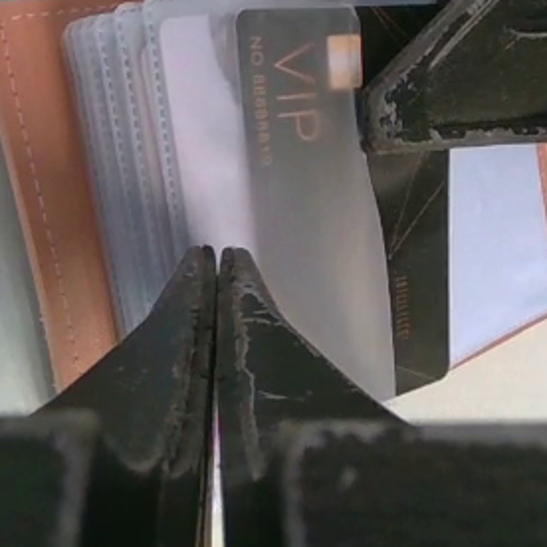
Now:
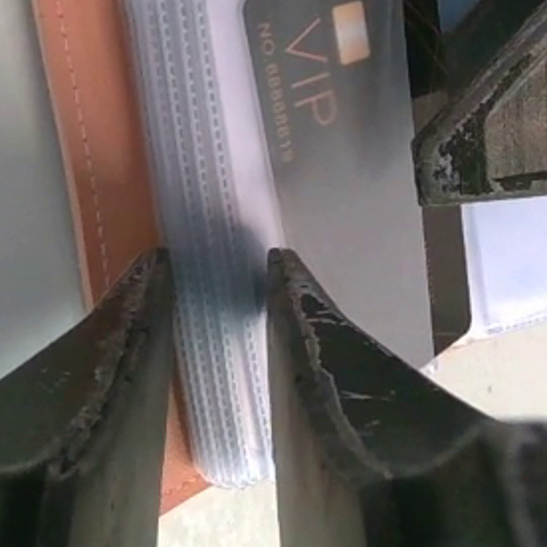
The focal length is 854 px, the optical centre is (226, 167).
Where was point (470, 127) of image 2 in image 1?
moved
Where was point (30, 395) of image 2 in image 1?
on the gripper
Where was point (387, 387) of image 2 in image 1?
on the gripper
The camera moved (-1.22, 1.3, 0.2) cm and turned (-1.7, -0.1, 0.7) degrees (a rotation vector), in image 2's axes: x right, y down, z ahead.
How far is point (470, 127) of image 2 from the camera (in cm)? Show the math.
In image 1: it moved, so can't triangulate
Depth by eye ≈ 15.7 cm
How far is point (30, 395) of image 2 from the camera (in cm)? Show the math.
In image 1: it moves with the camera, so can't triangulate
Depth by eye ≈ 8.4 cm
